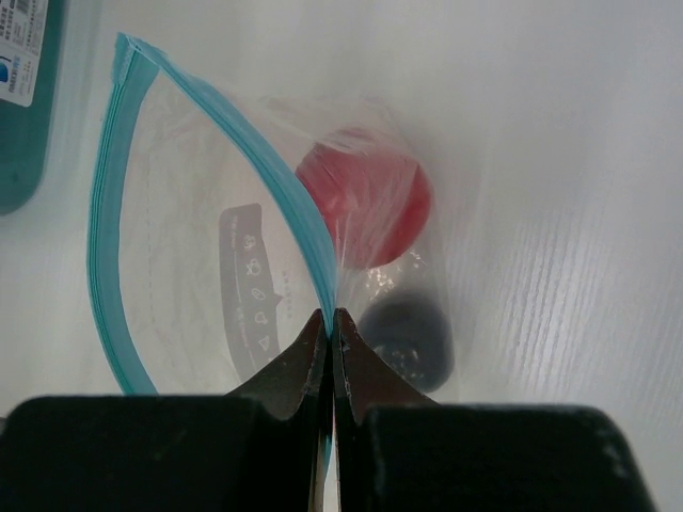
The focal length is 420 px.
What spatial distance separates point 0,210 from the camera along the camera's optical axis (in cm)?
32.9

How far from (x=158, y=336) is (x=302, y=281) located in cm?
13.0

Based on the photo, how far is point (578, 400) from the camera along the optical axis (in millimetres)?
260

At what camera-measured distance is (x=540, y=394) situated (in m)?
0.27

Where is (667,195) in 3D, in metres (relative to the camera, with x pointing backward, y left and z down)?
(-0.239, -0.189, -0.037)

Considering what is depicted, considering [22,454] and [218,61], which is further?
[218,61]

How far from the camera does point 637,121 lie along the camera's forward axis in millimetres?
239

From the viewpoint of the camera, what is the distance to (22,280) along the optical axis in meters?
0.35

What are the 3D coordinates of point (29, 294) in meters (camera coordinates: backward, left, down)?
(-0.349, 0.264, 0.030)

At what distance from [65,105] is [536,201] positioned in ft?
1.16

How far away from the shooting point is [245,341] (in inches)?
12.42

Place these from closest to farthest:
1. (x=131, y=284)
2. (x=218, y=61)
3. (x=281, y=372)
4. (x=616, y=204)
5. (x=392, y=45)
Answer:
(x=281, y=372), (x=616, y=204), (x=392, y=45), (x=218, y=61), (x=131, y=284)

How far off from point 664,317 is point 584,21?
180mm

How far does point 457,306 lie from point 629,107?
0.503 ft

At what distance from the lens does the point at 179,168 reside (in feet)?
1.04

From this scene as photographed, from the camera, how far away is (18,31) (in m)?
0.27

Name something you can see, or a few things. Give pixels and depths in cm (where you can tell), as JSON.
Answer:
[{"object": "zip-top bag", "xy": [203, 224], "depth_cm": 31.6}, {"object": "red ball", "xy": [363, 203]}]

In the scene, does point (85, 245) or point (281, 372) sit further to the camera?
point (85, 245)
